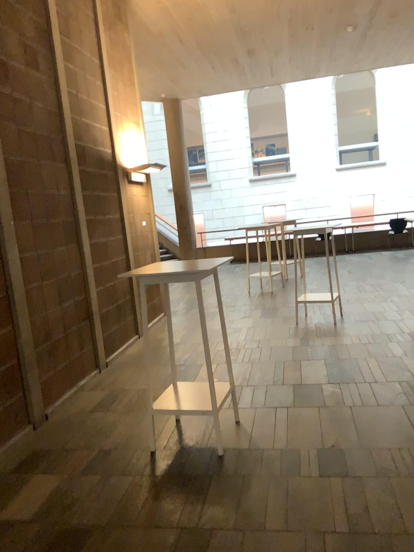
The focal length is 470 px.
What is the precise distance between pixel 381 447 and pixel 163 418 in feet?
4.54

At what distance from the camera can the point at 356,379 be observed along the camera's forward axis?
3.90 meters

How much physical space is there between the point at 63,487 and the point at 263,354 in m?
2.51

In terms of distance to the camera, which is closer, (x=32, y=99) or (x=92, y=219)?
(x=32, y=99)

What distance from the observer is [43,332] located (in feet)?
12.5

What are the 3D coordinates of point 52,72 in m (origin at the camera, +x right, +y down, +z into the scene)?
(-1.45, -1.91, 4.41)

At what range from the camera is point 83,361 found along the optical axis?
449cm

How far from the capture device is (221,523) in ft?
7.48

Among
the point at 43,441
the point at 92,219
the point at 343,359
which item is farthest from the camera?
the point at 92,219

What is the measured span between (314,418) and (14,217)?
103 inches

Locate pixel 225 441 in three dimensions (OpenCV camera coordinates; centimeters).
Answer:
(12, 108, 307)

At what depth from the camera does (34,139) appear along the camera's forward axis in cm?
394

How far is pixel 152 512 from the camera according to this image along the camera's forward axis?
242 cm

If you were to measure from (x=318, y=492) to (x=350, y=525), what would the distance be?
28 centimetres

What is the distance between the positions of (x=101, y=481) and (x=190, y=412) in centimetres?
66

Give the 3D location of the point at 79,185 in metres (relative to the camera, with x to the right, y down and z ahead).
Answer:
(-1.28, -0.90, 4.69)

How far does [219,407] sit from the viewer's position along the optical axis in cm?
296

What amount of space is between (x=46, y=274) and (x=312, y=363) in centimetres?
251

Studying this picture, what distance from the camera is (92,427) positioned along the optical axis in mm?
3489

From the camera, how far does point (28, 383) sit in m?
3.53

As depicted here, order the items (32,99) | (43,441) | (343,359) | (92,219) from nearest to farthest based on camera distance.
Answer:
(43,441) → (32,99) → (343,359) → (92,219)

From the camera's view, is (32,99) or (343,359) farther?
(343,359)

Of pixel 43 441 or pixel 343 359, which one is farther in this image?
pixel 343 359
